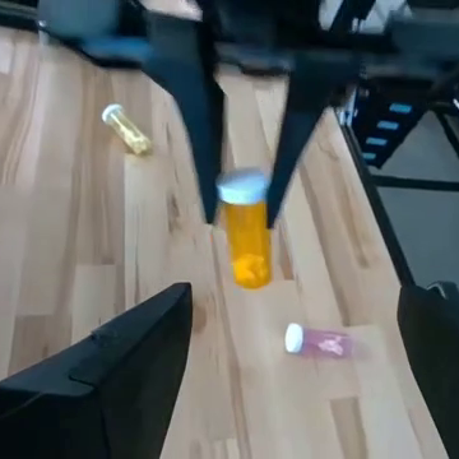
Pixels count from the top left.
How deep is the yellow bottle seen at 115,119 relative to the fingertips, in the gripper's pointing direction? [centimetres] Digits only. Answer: 39.2
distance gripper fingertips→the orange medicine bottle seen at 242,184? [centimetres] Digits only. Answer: 11.6
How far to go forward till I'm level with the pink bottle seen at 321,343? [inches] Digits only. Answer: 10.3
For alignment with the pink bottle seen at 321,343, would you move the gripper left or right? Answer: right
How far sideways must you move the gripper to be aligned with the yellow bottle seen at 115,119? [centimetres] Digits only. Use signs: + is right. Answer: -18.5
